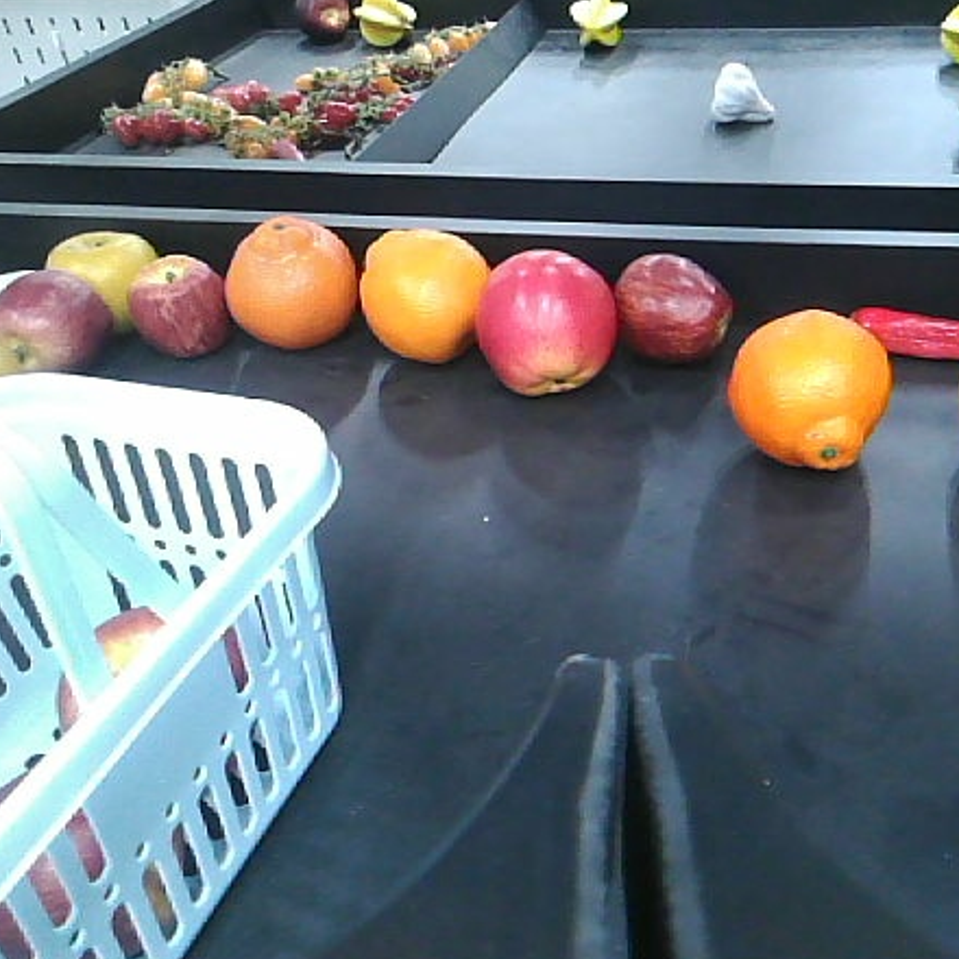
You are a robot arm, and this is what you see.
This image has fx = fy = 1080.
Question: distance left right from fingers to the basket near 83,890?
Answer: 6.7 in to the left.

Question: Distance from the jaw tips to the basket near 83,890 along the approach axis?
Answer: 6.7 in.

